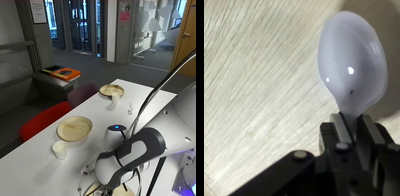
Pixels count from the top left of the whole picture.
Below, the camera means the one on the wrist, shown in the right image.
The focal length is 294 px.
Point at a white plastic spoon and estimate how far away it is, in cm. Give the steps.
Position in the image: (352, 57)
Edge pixels: (327, 20), (376, 102)
Apparent size = √((376 - 327)² + (102 - 20)²) = 96 px
True size ≈ 5.3 cm
Distance from the camera = focal length × true size / apparent size = 294 × 5.3 / 96 = 16.2 cm
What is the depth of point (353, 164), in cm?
10.9
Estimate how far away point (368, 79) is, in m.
0.161
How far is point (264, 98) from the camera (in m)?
0.196
